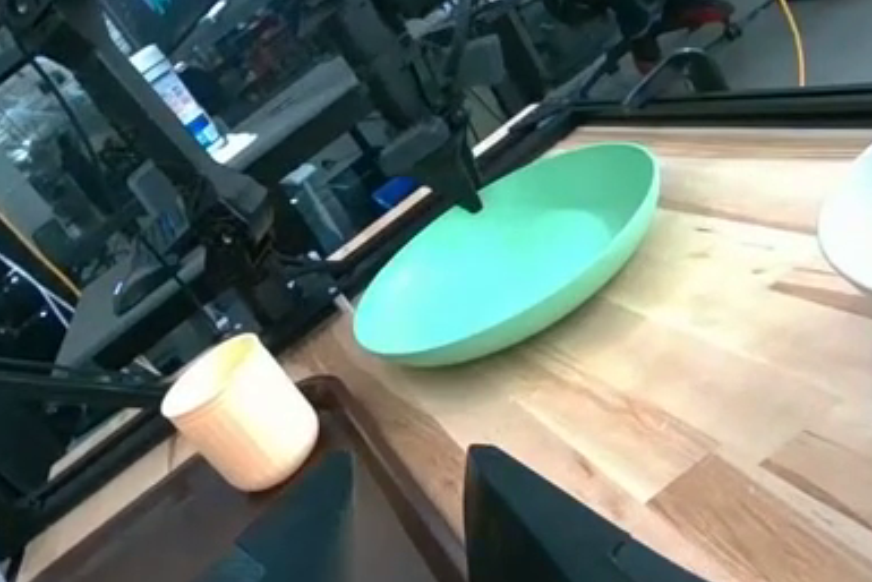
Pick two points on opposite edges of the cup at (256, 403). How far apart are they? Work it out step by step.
True size ≈ 8.0 cm
Edges: (204, 454), (286, 376)
Size in pixels = √((286 - 204)² + (454 - 376)²) = 113 px
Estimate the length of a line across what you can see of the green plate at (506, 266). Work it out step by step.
True size ≈ 23.8 cm
Edges: (368, 349), (658, 169)
Size in pixels = √((658 - 368)² + (349 - 169)²) = 341 px
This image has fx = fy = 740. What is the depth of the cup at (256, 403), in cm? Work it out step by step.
Depth = focal length × true size / size in pixels = 740 × 8.0 / 113 = 52.4 cm
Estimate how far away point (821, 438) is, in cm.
29.9
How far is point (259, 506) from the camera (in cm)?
53.1
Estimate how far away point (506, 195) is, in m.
0.641
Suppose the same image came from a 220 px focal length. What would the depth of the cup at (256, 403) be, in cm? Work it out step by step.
Depth = focal length × true size / size in pixels = 220 × 8.0 / 113 = 15.6 cm
